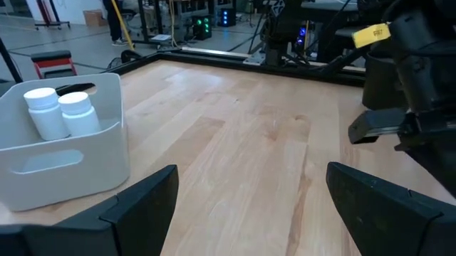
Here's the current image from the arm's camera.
1. Which direction of camera yaw, left or right, would take the white cap at <41, 97> farther from the middle of the image? Format: JSON
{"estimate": "right"}
2. If the hand sits mid-frame, which side of it, left or right, has less room to spare because of the bottle at <80, 116>? Format: JSON
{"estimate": "left"}
